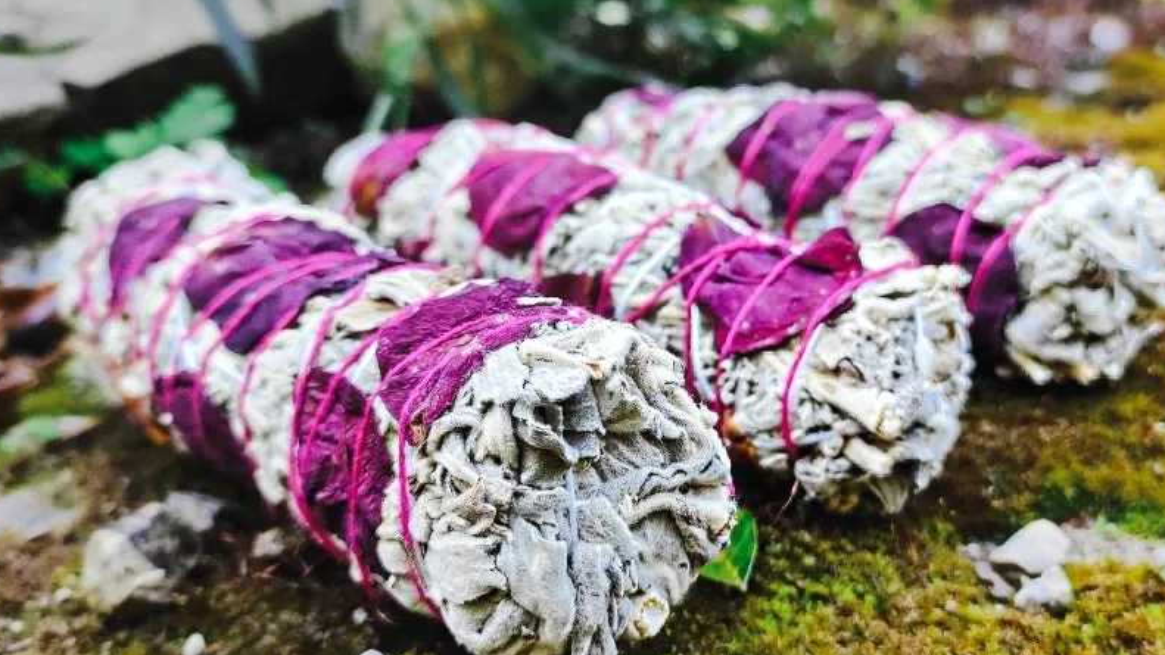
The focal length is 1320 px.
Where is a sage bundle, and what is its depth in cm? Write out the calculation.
Pixel: (405, 408)
Endpoints: (67, 217), (692, 574)
Span in the image = sqrt((692 - 67)**2 + (574 - 217)**2) = 720 px
Real span ~ 8.7 cm
Depth = focal length * real span / span in the image = 1320 * 8.7 / 720 = 15.9 cm
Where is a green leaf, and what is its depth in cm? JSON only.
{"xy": [220, 13], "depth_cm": 25.0}
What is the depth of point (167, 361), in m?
0.189
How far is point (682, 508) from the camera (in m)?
0.155
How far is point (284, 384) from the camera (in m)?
0.174
